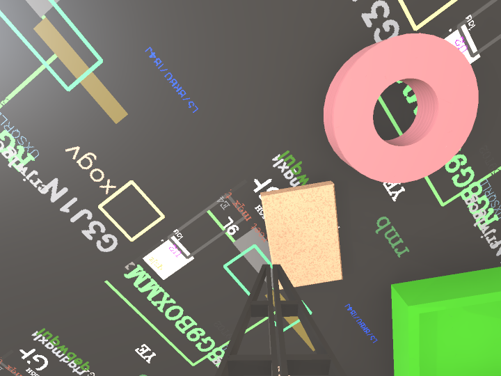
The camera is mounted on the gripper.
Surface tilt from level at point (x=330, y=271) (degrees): 0
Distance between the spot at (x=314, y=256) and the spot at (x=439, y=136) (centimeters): 9
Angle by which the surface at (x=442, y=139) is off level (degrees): 0
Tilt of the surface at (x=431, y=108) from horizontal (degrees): 90
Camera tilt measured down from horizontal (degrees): 73
